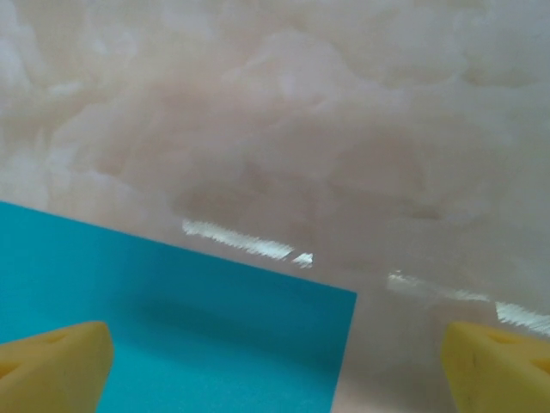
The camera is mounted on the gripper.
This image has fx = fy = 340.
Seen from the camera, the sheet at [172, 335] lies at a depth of 4.5 inches.
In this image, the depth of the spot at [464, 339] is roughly 3.2 inches.
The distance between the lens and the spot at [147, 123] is 4.8 inches.
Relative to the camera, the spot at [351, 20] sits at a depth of 4.4 inches.
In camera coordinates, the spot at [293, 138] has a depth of 4.4 inches.
